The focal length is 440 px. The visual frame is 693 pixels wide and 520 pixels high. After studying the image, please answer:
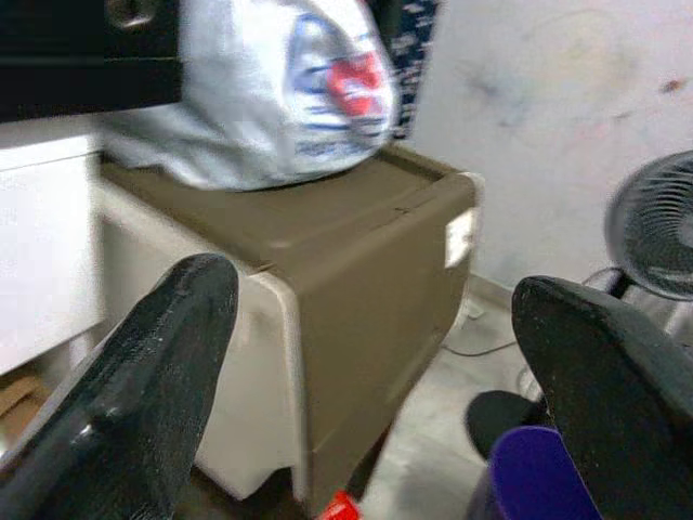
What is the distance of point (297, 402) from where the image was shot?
28.7 cm

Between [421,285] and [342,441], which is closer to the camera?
[342,441]

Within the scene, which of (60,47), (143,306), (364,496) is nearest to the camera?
(143,306)

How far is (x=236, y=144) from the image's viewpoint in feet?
1.203

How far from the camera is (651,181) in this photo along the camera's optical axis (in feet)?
2.494

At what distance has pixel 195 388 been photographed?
0.253ft

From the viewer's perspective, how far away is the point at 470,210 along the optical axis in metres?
0.533

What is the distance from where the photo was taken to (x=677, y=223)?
768 mm

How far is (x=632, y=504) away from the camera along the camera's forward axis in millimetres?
65

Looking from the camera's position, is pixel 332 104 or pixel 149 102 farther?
pixel 332 104

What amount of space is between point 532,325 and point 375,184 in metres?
0.394

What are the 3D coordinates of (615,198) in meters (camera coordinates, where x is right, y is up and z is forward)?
(0.481, 0.103, 0.800)

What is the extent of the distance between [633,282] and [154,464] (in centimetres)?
93.8

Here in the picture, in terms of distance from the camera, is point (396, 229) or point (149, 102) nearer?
point (149, 102)

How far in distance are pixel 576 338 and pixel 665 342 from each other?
14 mm

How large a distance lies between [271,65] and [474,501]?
29.33 inches

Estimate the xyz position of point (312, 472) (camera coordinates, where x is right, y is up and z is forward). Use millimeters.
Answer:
(-27, -155, 315)

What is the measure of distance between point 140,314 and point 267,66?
33.6 centimetres

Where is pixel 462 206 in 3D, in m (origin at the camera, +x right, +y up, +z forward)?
(0.129, 0.057, 0.507)

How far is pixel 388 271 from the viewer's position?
1.202 ft

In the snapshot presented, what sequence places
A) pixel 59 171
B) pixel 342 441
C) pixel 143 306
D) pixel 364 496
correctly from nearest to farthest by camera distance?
pixel 143 306
pixel 59 171
pixel 342 441
pixel 364 496

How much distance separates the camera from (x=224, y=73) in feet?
1.136

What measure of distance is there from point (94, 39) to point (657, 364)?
300 millimetres
